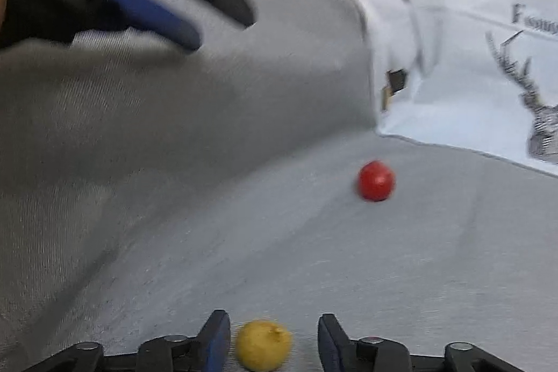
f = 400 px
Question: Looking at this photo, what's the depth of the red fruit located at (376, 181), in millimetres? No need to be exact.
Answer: 314

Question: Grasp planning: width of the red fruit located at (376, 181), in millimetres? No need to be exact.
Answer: 34

